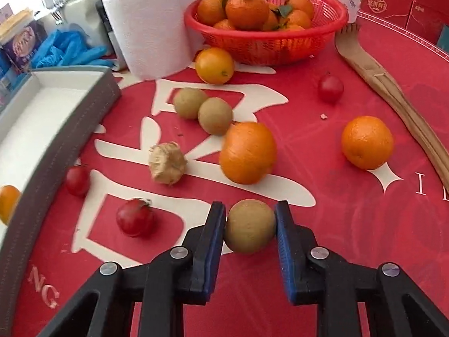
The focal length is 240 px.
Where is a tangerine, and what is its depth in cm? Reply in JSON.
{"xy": [214, 65], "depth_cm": 18.8}
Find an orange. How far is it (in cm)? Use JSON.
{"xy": [367, 142], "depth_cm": 13.0}
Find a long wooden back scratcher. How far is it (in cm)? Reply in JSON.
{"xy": [426, 140], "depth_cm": 15.2}
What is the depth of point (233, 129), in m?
0.135
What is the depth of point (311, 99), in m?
0.193
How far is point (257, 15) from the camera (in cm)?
18.7
